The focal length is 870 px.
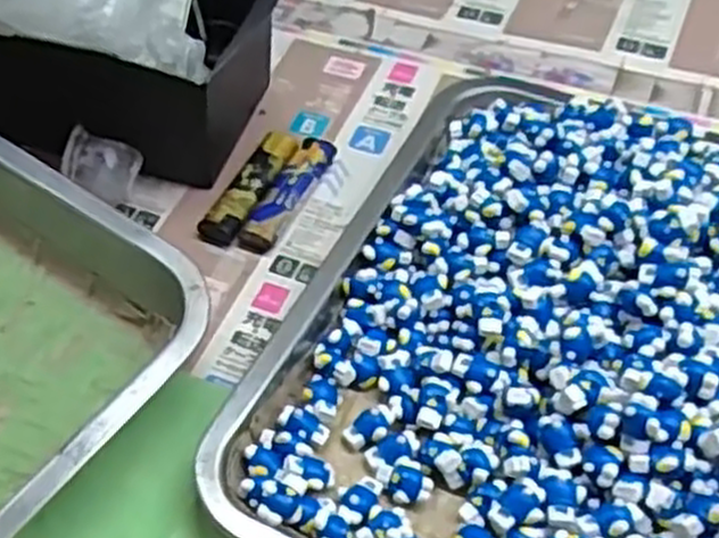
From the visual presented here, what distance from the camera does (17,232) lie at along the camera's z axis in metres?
0.42

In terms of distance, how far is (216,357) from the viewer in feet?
1.32

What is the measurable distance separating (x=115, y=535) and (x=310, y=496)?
8.1 cm

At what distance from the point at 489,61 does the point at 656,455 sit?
291mm

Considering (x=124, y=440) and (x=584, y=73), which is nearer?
(x=124, y=440)

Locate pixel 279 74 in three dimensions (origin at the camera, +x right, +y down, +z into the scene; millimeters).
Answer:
(-51, -117, 545)

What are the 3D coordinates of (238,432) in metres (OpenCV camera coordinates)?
(-0.050, 0.068, 0.354)

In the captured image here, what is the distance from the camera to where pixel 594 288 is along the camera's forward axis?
40.5 centimetres

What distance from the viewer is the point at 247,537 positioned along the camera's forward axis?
0.32 metres

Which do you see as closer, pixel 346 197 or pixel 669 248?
pixel 669 248

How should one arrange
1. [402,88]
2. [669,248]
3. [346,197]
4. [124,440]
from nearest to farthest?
[124,440], [669,248], [346,197], [402,88]

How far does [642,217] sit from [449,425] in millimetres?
130

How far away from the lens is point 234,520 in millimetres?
325

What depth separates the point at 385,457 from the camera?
0.36 meters

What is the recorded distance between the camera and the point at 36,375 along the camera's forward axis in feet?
1.26

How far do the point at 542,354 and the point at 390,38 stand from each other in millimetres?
262

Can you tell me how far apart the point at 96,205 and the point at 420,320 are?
0.519 feet

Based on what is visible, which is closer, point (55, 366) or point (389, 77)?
point (55, 366)

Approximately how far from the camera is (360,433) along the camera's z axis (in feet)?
1.21

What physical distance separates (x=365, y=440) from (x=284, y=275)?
0.11m

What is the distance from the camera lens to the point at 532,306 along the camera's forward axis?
0.40m

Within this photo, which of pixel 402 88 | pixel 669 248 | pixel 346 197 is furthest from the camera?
pixel 402 88

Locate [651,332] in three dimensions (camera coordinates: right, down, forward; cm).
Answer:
(11.7, 2.8, 38.7)
